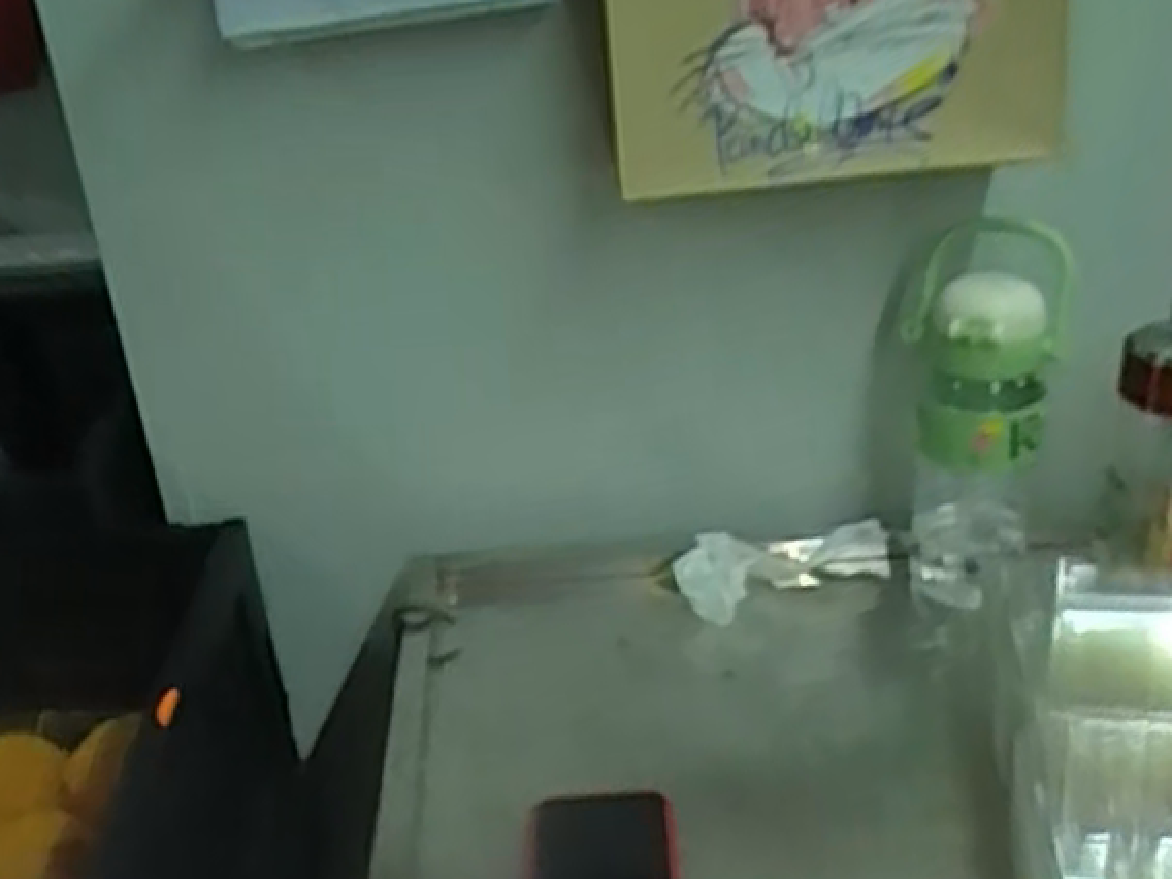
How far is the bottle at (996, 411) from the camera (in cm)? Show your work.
Edge pixels: (1004, 217), (934, 602)
Physical size ~ 26.0 cm
Size in the image = sqrt((1004 - 934)**2 + (602 - 217)**2) = 391 px
Focal length ~ 1310 px
Depth = focal length * physical size / size in the image = 1310 * 26.0 / 391 = 87.1 cm
